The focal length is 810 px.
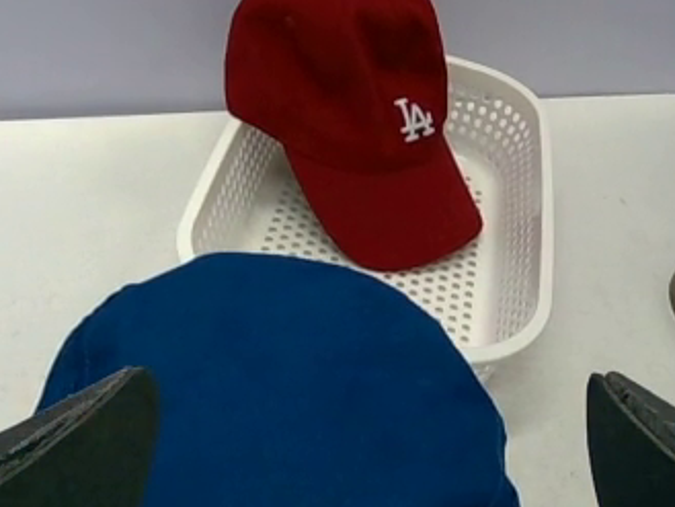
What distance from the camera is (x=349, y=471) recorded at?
0.740 feet

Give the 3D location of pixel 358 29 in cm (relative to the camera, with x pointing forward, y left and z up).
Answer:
(57.3, -1.5, 15.6)

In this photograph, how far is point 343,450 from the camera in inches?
9.05

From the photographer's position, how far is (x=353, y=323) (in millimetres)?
271

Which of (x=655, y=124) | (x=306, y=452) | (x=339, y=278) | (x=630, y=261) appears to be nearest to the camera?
(x=306, y=452)

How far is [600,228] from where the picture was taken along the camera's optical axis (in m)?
0.708

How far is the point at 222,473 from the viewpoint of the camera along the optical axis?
0.722 ft

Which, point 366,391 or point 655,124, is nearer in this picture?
point 366,391

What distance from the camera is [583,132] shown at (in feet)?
2.711

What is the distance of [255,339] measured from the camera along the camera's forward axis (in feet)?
0.843

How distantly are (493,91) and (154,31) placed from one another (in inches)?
11.55

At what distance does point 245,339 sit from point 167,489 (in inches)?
2.22

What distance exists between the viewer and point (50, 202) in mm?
642

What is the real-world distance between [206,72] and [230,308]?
1.677 ft

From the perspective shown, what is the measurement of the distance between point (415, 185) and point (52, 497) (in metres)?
0.534

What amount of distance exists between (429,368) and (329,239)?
38.2 cm

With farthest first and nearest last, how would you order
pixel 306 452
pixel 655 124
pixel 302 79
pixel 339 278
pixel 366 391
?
1. pixel 655 124
2. pixel 302 79
3. pixel 339 278
4. pixel 366 391
5. pixel 306 452

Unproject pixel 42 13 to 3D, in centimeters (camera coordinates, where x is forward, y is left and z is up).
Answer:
(66.4, 23.2, 18.9)

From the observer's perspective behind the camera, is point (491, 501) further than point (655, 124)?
No

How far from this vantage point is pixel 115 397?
13.0 centimetres

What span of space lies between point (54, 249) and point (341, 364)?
40.7 centimetres

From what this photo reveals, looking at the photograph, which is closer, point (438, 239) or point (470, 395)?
point (470, 395)

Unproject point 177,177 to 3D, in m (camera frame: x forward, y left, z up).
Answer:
(0.684, 0.131, 0.062)
